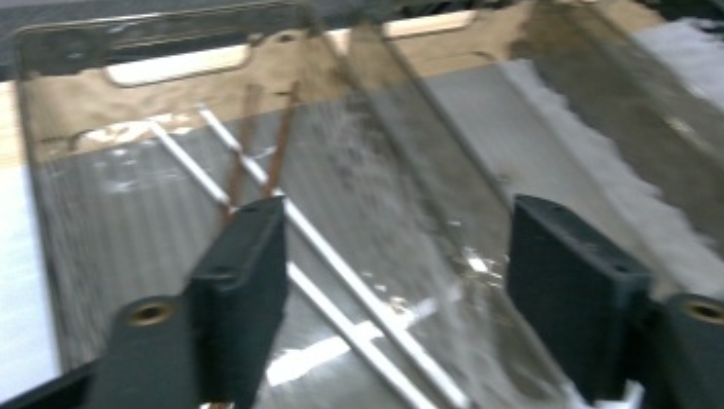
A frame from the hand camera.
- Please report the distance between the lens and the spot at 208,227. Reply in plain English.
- I'd say 10.0 inches.
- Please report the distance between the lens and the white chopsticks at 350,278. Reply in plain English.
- I'd say 9.8 inches.
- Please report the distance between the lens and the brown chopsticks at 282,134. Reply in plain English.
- I'd say 11.9 inches.
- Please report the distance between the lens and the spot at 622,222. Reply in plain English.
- I'd say 12.4 inches.
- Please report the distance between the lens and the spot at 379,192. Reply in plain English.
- I'd say 9.8 inches.
